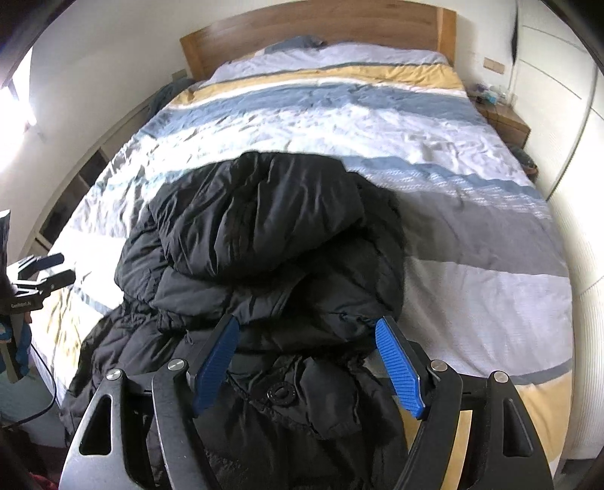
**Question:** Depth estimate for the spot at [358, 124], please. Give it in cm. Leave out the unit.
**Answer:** 56.2

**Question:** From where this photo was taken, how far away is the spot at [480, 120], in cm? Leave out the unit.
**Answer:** 56.2

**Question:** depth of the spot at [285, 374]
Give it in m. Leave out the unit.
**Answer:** 0.220

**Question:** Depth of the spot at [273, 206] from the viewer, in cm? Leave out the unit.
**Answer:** 24.3

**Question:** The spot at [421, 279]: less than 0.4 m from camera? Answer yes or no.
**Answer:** Yes.

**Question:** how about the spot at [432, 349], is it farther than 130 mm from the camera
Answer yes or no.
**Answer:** Yes.

